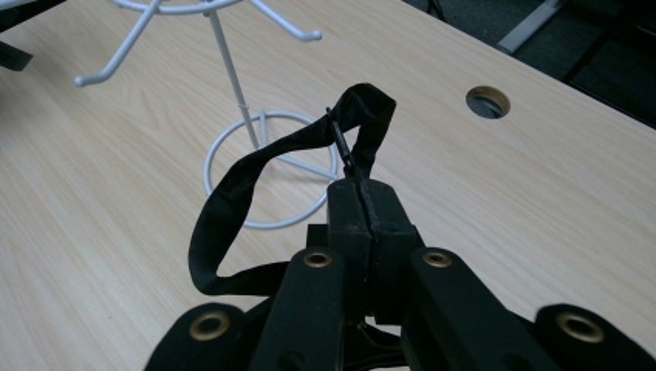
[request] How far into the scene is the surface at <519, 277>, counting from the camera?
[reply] 11.5 inches
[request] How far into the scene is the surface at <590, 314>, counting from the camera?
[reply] 2.3 inches
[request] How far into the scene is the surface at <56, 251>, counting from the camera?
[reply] 12.2 inches
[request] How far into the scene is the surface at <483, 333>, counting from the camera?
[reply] 2.1 inches
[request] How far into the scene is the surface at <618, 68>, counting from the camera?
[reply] 49.5 inches
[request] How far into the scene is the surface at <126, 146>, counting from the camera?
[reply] 14.3 inches
